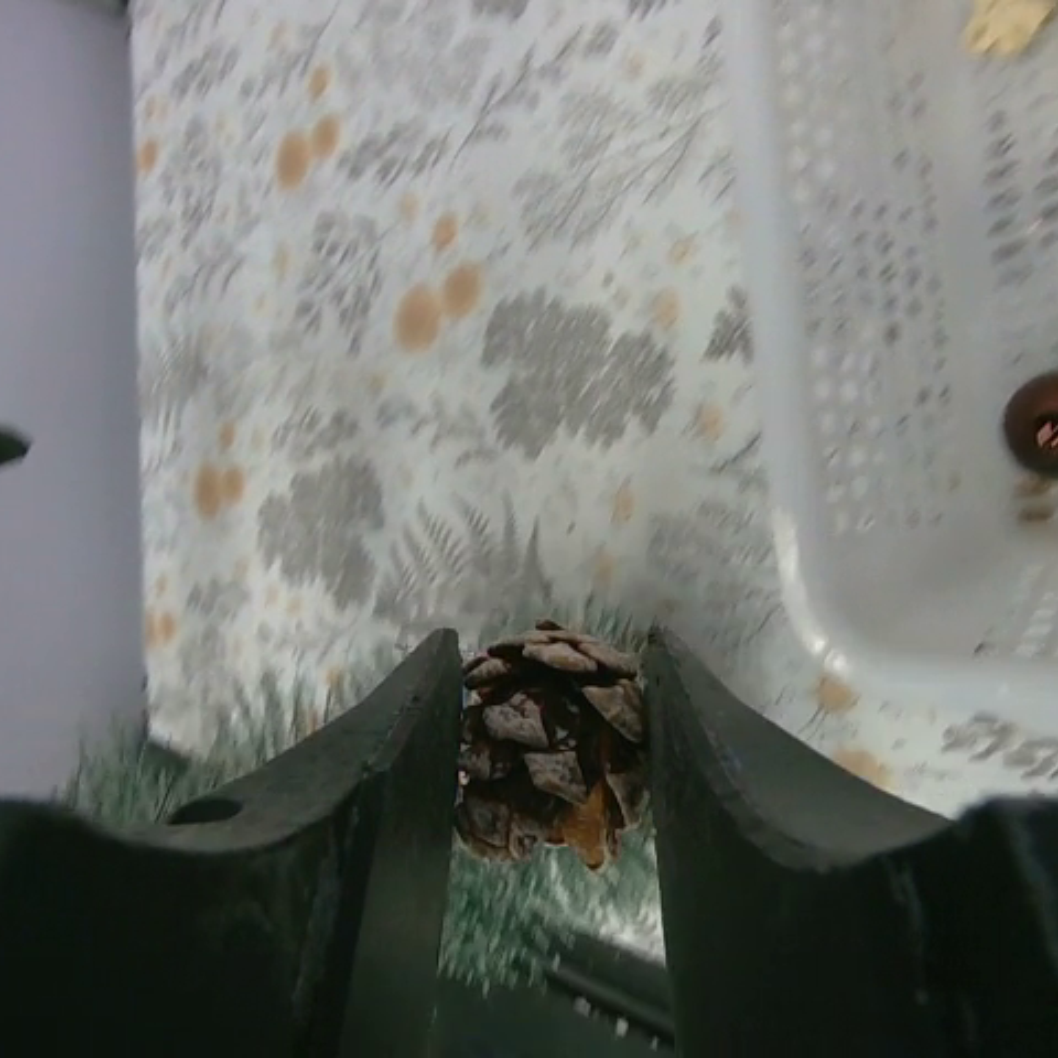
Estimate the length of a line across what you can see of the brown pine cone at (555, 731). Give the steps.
True span: about 3.3 cm
Opposite edges: (548, 842), (563, 628)
Span in pixels = sqrt((563 - 548)^2 + (842 - 628)^2) = 215 px
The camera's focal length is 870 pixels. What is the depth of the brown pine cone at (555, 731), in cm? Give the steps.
Depth = focal length * true span / span in pixels = 870 * 3.3 / 215 = 13.4 cm
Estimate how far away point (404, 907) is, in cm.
8.1
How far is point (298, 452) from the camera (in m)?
0.61
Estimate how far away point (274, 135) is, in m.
0.61
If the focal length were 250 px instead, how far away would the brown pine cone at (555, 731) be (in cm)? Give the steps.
Depth = focal length * true span / span in pixels = 250 * 3.3 / 215 = 3.8 cm
